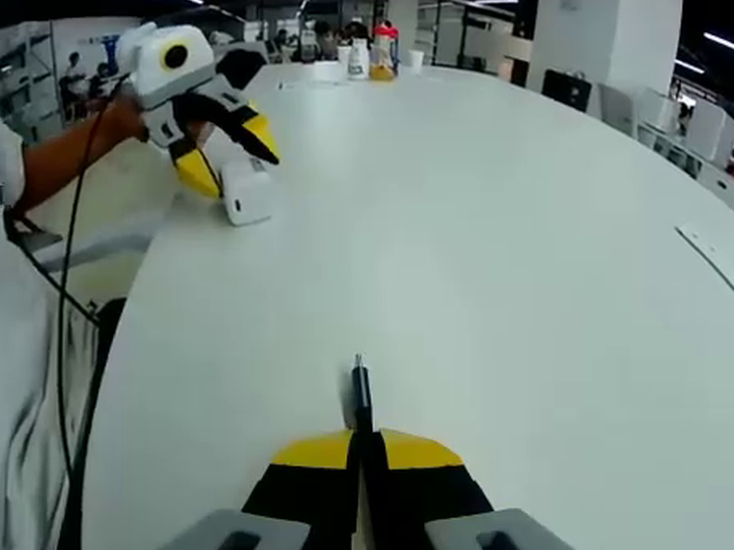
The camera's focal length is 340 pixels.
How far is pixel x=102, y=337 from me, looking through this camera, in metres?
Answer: Roughly 0.276 metres.
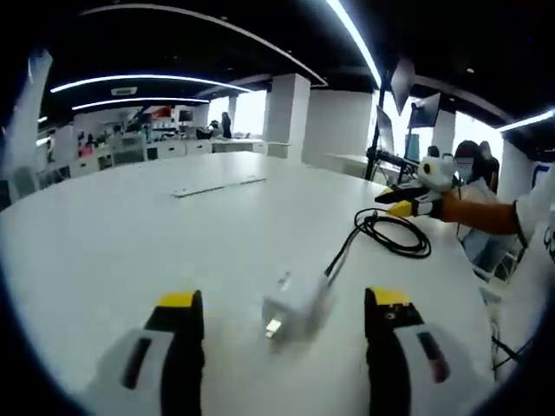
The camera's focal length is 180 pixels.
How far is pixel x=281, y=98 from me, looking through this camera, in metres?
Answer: Roughly 4.027 metres.
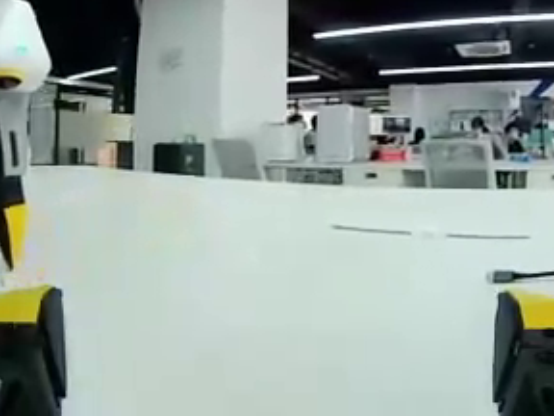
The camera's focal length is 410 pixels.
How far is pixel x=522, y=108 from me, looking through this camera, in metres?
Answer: Roughly 4.895 metres.
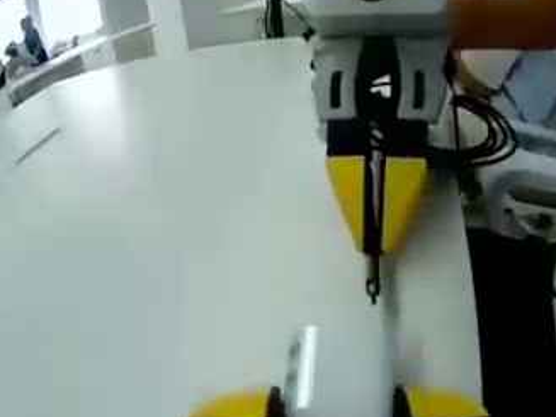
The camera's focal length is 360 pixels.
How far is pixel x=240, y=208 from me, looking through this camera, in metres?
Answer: Roughly 0.249 metres.
